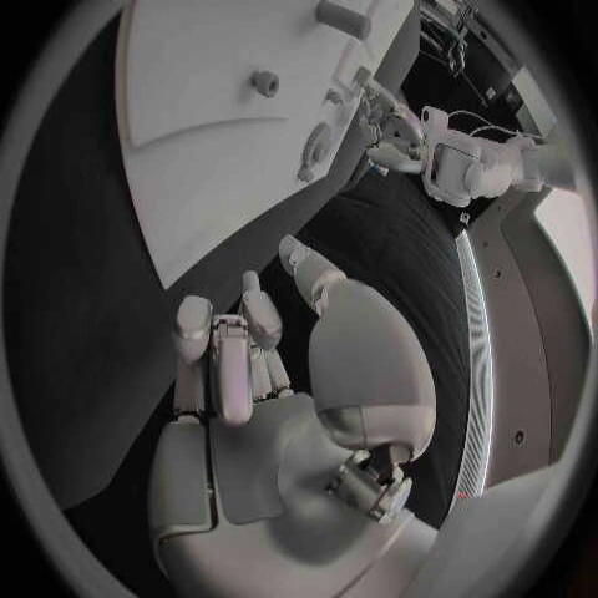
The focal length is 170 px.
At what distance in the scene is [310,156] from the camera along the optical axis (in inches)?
6.50

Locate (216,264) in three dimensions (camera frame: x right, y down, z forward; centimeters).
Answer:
(-9.0, -3.2, 18.1)

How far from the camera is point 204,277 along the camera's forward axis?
0.573 feet

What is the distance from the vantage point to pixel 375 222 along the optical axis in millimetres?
1268

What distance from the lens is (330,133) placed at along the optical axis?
0.16 meters

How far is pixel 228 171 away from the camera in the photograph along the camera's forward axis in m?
0.11

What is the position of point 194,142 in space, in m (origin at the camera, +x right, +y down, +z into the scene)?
(-0.059, -0.075, 0.073)

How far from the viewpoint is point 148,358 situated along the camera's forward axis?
14.1 centimetres

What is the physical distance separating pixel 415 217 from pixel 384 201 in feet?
1.81

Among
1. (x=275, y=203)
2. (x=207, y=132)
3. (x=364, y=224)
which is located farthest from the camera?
(x=364, y=224)

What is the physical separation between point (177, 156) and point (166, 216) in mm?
34

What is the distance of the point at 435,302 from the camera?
1.54 m

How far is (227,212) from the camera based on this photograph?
0.14 meters

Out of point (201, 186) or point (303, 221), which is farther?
point (303, 221)

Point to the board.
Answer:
(187, 125)

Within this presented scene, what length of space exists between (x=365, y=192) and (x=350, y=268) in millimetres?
606

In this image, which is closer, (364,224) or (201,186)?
(201,186)
